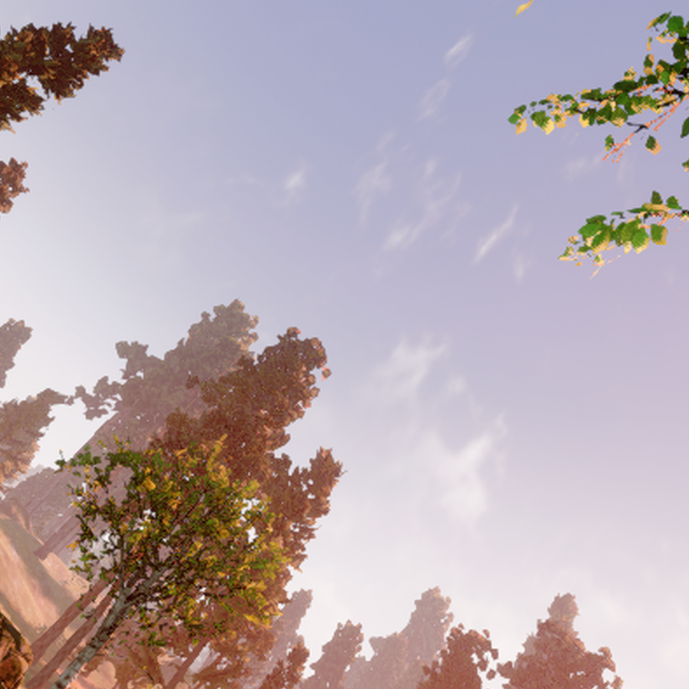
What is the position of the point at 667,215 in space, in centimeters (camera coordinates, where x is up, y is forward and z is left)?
(139, 592, -349)

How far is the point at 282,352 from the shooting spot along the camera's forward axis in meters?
67.3

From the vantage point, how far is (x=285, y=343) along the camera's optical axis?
6743 cm

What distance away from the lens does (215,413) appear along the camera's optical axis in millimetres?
55489

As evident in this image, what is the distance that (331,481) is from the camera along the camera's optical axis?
203 ft

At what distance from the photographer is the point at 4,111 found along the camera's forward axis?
101 feet

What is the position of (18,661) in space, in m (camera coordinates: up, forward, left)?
(-9.21, 16.54, 9.41)

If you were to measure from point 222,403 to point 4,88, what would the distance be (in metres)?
36.5

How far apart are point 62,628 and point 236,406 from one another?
24648 millimetres

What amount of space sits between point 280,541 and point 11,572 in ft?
124

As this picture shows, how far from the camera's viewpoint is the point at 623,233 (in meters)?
4.58

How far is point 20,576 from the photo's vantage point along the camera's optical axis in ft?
232

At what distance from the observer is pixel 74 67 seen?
32.8m

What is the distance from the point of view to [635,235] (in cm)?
454

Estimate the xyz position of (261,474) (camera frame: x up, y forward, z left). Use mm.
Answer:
(-12170, 52459, 7606)
